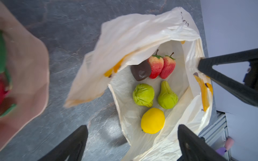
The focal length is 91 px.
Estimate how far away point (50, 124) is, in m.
0.221
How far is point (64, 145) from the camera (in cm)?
6.7
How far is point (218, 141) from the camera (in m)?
0.501
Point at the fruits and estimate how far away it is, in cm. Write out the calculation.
Position in the image: (144, 94)
Edges: (133, 92), (153, 97)
Size in pixels = √((153 - 133)² + (97 - 92)²) = 21 px
Actual size ≈ 6.2 cm
Distance = focal length × actual size / size in pixels = 91 × 6.2 / 21 = 26.9 cm
